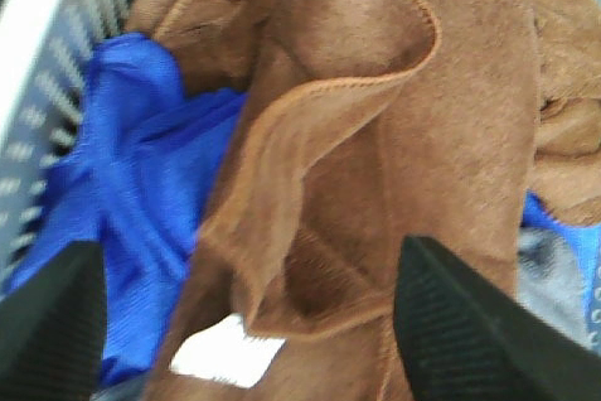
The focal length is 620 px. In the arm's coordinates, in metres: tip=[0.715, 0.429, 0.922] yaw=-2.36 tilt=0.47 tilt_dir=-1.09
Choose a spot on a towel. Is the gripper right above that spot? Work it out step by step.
Towel: pixel (377, 134)
Going straight down, the gripper lands at: (226, 261)
Gap right in the picture ≈ 0.075 m
Gap up in the picture ≈ 0.038 m
Picture right, in the arm's axes = (cos(yaw), sin(yaw)) = (cos(-2.36), sin(-2.36)) = (-0.710, -0.704)
Picture up, in the arm's axes = (-sin(yaw), cos(yaw)) = (0.704, -0.710)
Move = gap right · picture right + gap up · picture up = 0.075 · (-0.710, -0.704) + 0.038 · (0.704, -0.710) = (-0.026, -0.080) m
New position = tip + move = (0.715, 0.429) + (-0.026, -0.080) = (0.689, 0.349) m
Length of the move = √((-0.026)² + (-0.080)²) = 0.084 m
Lined up (within 0.02 m)? 0.084 ≥ 0.02, so no
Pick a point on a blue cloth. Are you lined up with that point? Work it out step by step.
Blue cloth: pixel (137, 185)
Going straight down, the gripper lands at: (226, 261)
Gap right in the picture ≈ -0.022 m
Gap up in the picture ≈ 0.016 m
Picture right, in the arm's axes = (cos(yaw), sin(yaw)) = (cos(-2.36), sin(-2.36)) = (-0.710, -0.704)
Picture up, in the arm's axes = (-sin(yaw), cos(yaw)) = (0.704, -0.710)
Move = gap right · picture right + gap up · picture up = -0.022 · (-0.710, -0.704) + 0.016 · (0.704, -0.710) = (0.027, 0.004) m
New position = tip + move = (0.715, 0.429) + (0.027, 0.004) = (0.742, 0.433) m
Length of the move = √(0.027² + 0.004²) = 0.027 m
Lined up (within 0.02 m)? 0.027 ≥ 0.02, so no
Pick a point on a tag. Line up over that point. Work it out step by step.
Tag: pixel (226, 357)
Going straight down, the gripper lands at: (226, 261)
Gap right in the picture ≈ 0.008 m
Gap up in the picture ≈ -0.036 m
Picture right, in the arm's axes = (cos(yaw), sin(yaw)) = (cos(-2.36), sin(-2.36)) = (-0.710, -0.704)
Picture up, in the arm's axes = (-sin(yaw), cos(yaw)) = (0.704, -0.710)
Move = gap right · picture right + gap up · picture up = 0.008 · (-0.710, -0.704) + (-0.036) · (0.704, -0.710) = (-0.031, 0.020) m
New position = tip + move = (0.715, 0.429) + (-0.031, 0.020) = (0.684, 0.449) m
Length of the move = √((-0.031)² + 0.020²) = 0.037 m
Lined up before moving (within 0.02 m)? 0.037 ≥ 0.02, so no
